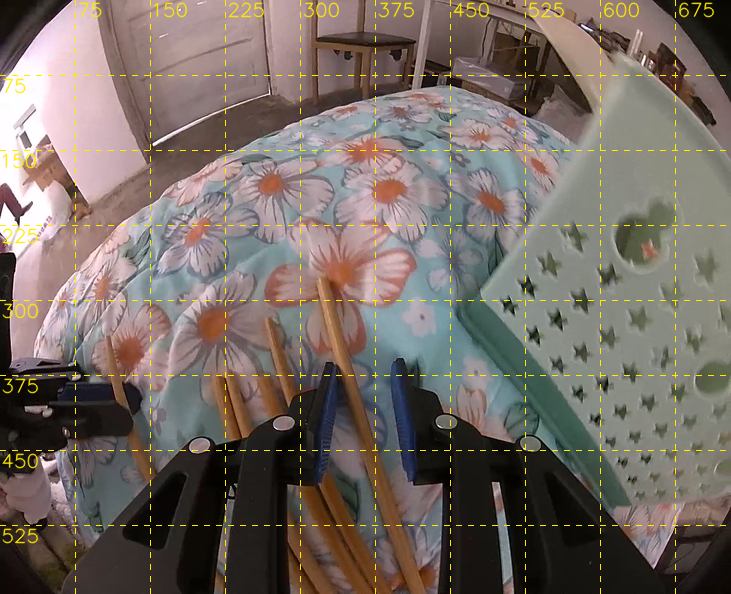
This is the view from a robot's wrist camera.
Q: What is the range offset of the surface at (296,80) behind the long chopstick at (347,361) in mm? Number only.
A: 1011
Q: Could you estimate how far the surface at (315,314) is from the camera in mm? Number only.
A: 134
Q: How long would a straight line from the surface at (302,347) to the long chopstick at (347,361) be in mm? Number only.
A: 22
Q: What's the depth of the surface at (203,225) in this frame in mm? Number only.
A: 150
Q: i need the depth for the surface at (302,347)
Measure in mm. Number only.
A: 126
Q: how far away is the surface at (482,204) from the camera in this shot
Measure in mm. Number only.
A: 163
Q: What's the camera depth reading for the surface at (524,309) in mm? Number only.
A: 107
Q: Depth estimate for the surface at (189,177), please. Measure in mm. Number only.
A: 190
